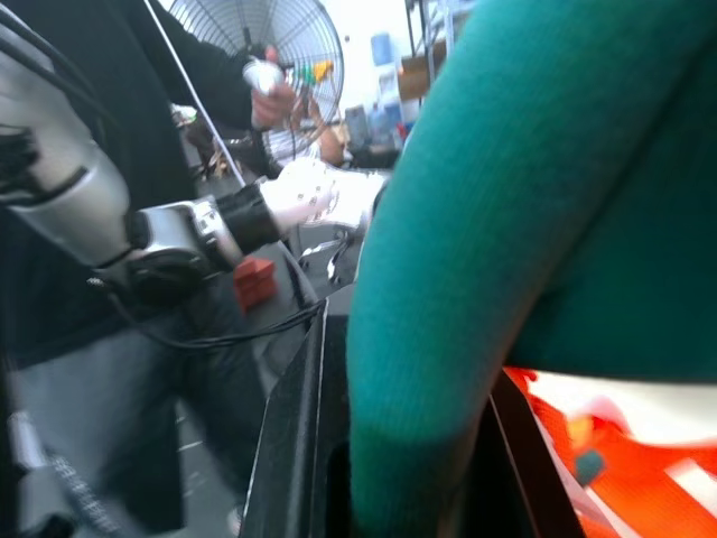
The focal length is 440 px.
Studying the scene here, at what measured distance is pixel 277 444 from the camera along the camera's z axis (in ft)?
0.20

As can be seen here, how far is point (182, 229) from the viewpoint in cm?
33.8

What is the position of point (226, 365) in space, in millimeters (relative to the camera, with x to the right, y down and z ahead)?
(-210, 163, 738)

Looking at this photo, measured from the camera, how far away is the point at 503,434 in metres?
0.06

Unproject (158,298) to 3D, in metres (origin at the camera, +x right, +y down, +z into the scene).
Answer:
(-0.158, 0.025, 0.359)

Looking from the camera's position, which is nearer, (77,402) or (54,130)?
(54,130)

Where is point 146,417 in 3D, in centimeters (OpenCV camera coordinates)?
(-27.9, 20.2, 59.4)

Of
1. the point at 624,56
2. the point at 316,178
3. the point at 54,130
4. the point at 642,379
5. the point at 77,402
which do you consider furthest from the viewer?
the point at 77,402

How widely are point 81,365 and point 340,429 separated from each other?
1.880ft

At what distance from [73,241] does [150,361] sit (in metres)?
0.33

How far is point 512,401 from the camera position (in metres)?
0.07

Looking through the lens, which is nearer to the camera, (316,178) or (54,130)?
(54,130)

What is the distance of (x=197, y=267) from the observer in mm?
348

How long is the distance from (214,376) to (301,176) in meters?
0.47

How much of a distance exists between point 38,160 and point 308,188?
18.9 centimetres

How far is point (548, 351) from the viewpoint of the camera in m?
0.06

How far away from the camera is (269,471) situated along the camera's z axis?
6.0cm

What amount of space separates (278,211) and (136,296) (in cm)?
13.2

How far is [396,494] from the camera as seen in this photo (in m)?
0.06

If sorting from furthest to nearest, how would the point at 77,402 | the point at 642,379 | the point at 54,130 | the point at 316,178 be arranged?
the point at 77,402, the point at 316,178, the point at 54,130, the point at 642,379

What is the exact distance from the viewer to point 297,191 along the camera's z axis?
14.63 inches

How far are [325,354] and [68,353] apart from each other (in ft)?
1.85

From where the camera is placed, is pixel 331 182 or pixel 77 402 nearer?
pixel 331 182
